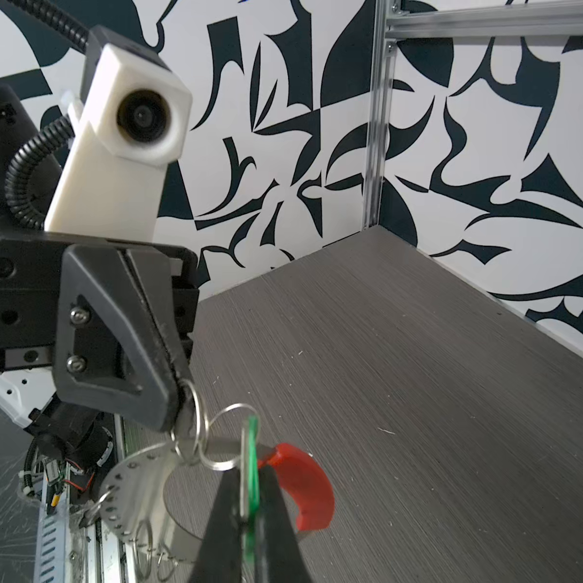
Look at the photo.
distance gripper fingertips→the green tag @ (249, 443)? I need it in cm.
1.1 cm.
